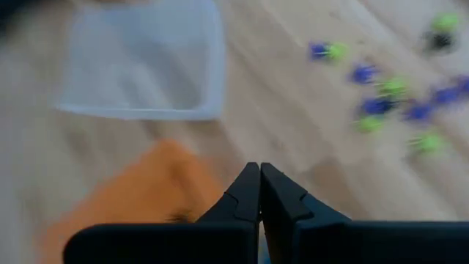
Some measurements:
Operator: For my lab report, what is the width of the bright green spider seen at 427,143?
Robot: Somewhere near 21 mm.
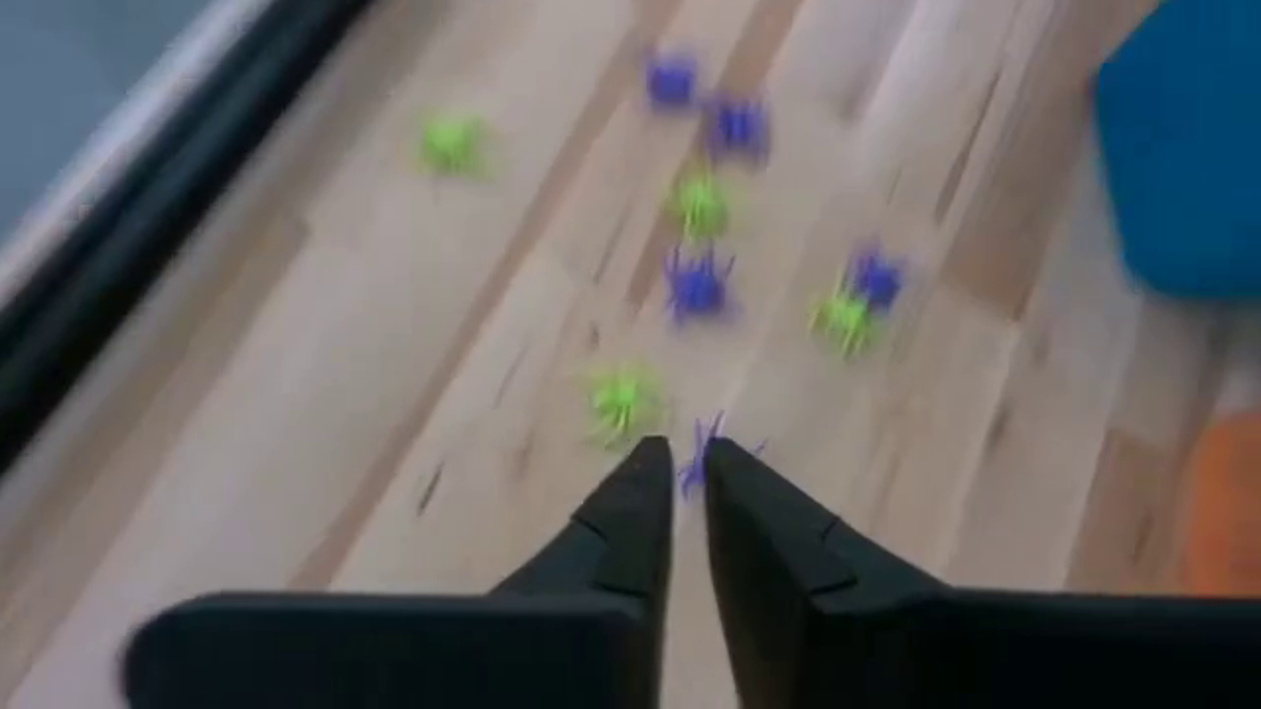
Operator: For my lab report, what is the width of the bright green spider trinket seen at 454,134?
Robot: Somewhere near 21 mm.
